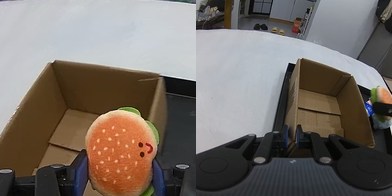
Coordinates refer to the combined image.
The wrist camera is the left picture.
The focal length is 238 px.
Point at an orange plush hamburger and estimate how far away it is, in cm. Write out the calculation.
Pixel: (121, 156)
Endpoints: (87, 159), (157, 151)
Apparent size = sqrt((157 - 87)^2 + (159 - 151)^2) = 70 px
Actual size ≈ 3.8 cm
Distance = focal length * actual size / apparent size = 238 * 3.8 / 70 = 12.9 cm
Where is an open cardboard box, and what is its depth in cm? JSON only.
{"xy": [82, 92], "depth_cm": 33.3}
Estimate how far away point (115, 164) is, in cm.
12.2
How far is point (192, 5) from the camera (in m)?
0.608
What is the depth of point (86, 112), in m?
0.362
